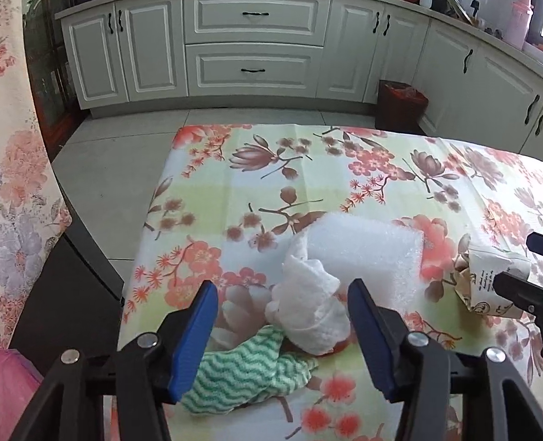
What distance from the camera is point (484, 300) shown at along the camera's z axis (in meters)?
0.16

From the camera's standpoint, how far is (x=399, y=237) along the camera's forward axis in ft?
0.55

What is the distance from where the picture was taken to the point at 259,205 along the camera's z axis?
25.2 centimetres

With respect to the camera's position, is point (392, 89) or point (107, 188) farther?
point (392, 89)

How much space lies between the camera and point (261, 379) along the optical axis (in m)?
0.13

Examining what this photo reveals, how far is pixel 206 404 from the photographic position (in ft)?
0.40

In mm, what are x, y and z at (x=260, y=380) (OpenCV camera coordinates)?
(-7, 86, 133)

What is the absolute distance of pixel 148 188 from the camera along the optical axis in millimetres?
1107

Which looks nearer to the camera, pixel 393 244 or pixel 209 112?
pixel 393 244

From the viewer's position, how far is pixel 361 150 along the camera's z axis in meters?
0.32

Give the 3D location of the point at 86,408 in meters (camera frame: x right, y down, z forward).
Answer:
(-0.050, 0.049, 0.049)

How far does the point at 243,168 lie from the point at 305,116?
138.9cm

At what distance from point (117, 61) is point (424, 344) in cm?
172.2

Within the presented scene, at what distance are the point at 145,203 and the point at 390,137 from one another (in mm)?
978

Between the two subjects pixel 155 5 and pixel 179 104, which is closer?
pixel 155 5

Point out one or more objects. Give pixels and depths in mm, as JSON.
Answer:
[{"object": "crumpled white tissue", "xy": [307, 309], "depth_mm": 144}, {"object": "green-and-white zigzag rag", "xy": [239, 377], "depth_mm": 131}]

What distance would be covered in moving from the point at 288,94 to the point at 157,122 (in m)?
0.76

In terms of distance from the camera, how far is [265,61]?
131.4 centimetres
